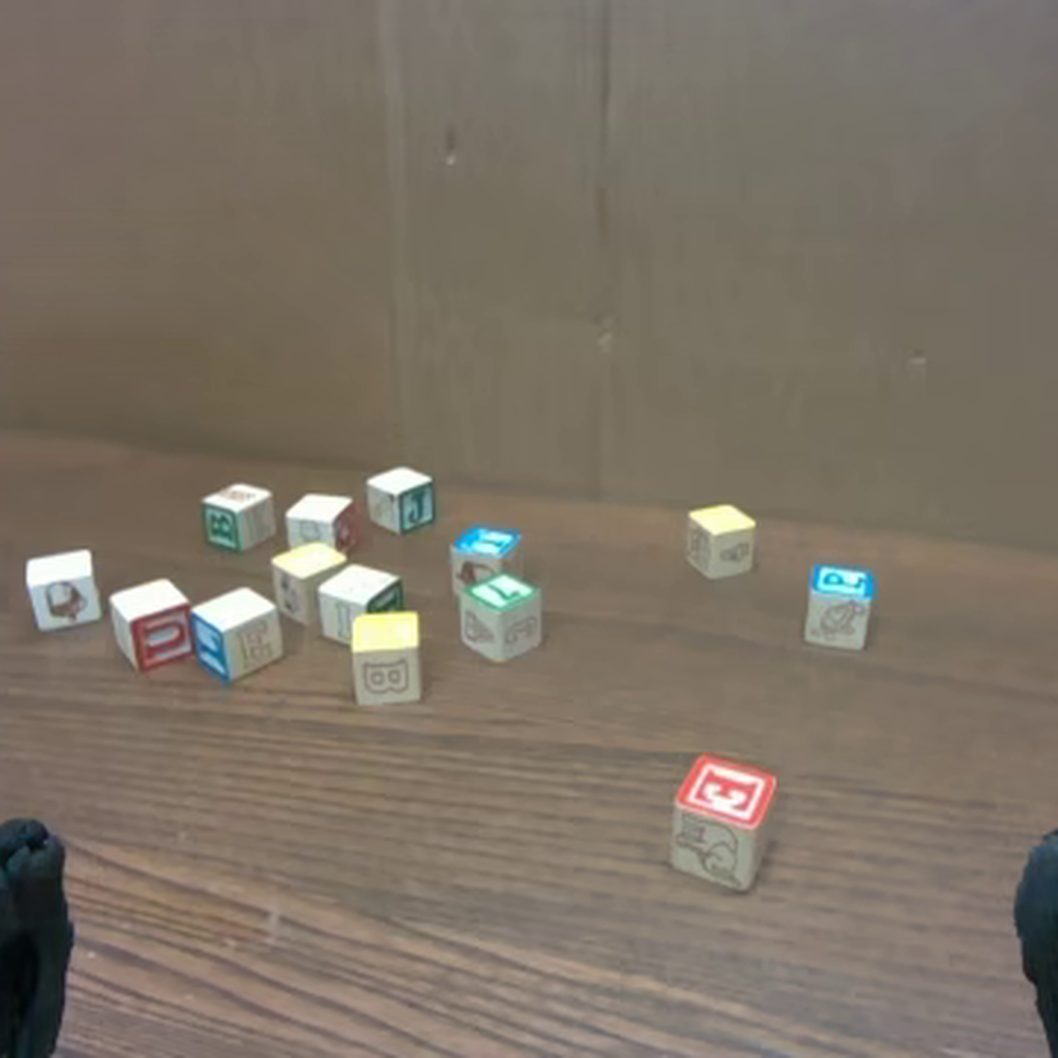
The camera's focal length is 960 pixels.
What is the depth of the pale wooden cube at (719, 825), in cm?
33.6
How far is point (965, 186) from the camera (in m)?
0.519
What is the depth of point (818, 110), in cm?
52.4
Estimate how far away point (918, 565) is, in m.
0.568
